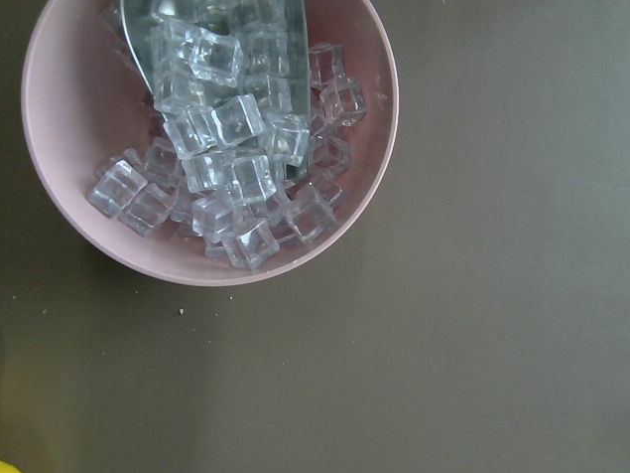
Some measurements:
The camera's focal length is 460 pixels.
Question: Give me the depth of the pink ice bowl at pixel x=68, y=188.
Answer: About 254 mm

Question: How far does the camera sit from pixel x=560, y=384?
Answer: About 352 mm

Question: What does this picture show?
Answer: A pink bowl of clear ice-like cubes with a metal scoop in it sits on a grey-brown surface, with a bit of something yellow at the bottom left corner.

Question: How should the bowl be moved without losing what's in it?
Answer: Keep it upright and level

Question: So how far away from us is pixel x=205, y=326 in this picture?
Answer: About 339 mm

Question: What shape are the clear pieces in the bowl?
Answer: Roughly cube-shaped

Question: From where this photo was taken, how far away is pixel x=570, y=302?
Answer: About 352 mm

